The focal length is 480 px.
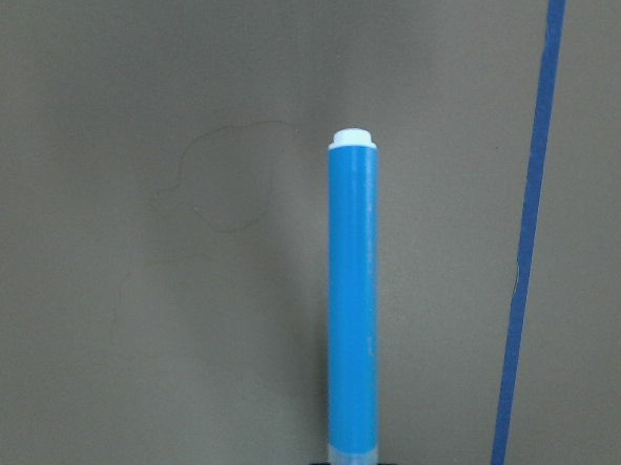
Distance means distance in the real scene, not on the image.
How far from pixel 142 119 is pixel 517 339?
11.58 inches

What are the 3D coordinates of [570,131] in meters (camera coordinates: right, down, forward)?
(0.163, -0.064, 0.304)

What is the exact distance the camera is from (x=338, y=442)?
150 millimetres

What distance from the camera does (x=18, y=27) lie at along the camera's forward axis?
0.972 feet

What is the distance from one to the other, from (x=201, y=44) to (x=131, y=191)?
0.344 ft

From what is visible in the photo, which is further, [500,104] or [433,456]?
[433,456]

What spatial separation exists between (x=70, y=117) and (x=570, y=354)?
1.228 ft

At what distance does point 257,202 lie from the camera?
32.0cm

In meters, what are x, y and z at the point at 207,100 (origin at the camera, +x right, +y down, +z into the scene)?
(-0.065, -0.083, 0.305)

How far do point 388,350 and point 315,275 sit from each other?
0.076m

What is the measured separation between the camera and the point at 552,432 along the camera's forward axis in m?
0.359

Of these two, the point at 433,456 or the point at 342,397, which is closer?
the point at 342,397

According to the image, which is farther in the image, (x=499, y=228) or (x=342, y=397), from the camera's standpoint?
(x=499, y=228)

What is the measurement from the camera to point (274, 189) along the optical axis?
318mm

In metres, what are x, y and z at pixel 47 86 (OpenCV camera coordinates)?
(-0.166, -0.092, 0.305)

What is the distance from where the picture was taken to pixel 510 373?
0.347 metres

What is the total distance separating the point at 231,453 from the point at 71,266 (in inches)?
7.19

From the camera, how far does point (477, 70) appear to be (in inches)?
11.66

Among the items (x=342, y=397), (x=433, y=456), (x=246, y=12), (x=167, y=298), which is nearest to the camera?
(x=342, y=397)

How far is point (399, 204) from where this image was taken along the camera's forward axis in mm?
318

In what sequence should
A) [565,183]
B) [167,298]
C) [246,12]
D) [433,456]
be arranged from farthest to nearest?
[433,456], [167,298], [565,183], [246,12]

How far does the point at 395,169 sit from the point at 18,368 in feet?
1.007

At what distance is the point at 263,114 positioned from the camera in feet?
1.005
